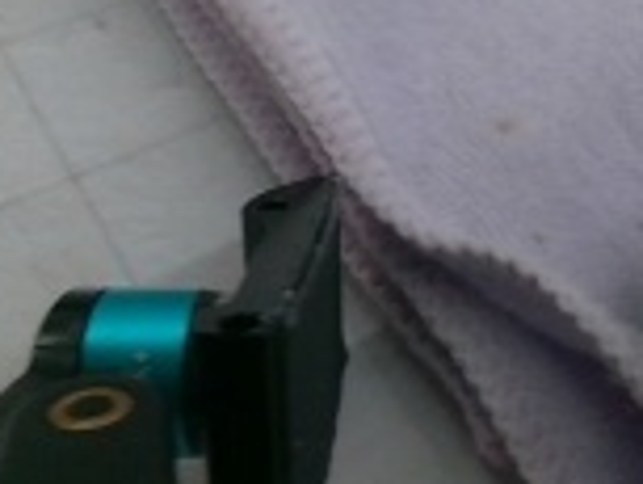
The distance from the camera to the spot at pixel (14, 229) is 0.11 metres.
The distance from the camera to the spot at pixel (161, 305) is 0.08 metres.
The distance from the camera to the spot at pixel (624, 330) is 0.09 metres.
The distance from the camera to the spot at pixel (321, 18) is 0.11 metres.
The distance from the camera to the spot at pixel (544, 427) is 0.09 metres.
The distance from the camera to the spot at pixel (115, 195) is 0.12 metres.
